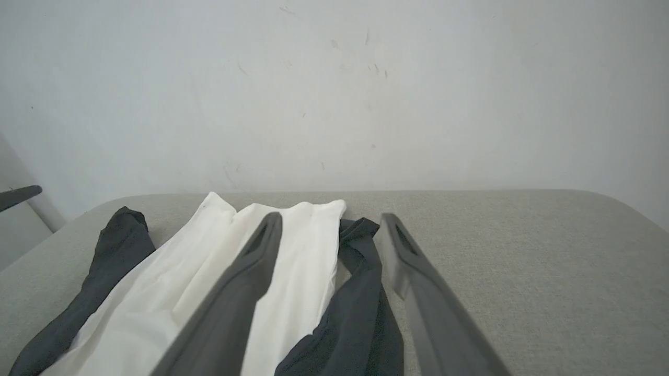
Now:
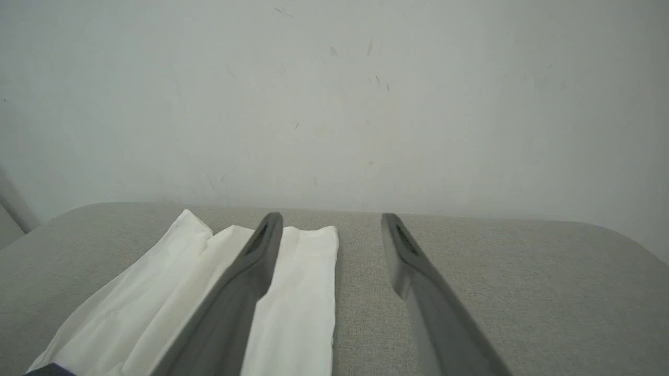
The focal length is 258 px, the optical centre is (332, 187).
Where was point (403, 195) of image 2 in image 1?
[406, 174]
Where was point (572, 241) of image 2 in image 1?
[561, 203]
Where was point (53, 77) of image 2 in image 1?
[77, 82]
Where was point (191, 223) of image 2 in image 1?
[217, 203]
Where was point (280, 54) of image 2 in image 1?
[286, 49]
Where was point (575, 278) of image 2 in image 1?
[561, 232]
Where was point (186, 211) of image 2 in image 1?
[211, 193]
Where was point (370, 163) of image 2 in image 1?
[373, 146]
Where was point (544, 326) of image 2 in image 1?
[530, 268]
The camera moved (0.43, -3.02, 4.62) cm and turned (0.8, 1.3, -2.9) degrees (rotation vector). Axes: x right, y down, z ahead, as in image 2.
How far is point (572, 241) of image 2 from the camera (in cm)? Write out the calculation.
Same point in image 1: (561, 203)
Lens distortion: too large to triangulate
Estimated depth ≈ 37.8 cm
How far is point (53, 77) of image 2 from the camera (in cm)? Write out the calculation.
Same point in image 1: (77, 82)
Lens distortion: too large to triangulate
Estimated depth ≈ 54.5 cm
